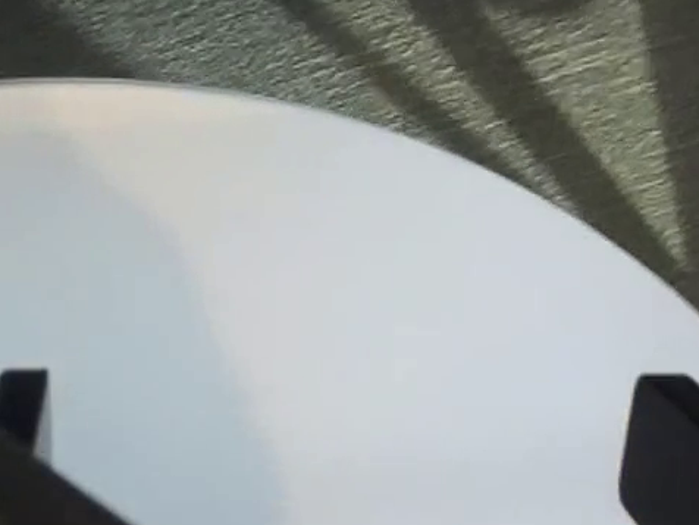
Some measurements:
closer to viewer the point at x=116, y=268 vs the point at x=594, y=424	the point at x=116, y=268
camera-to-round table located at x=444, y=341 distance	57.2 centimeters
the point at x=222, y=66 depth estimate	121.9 centimeters
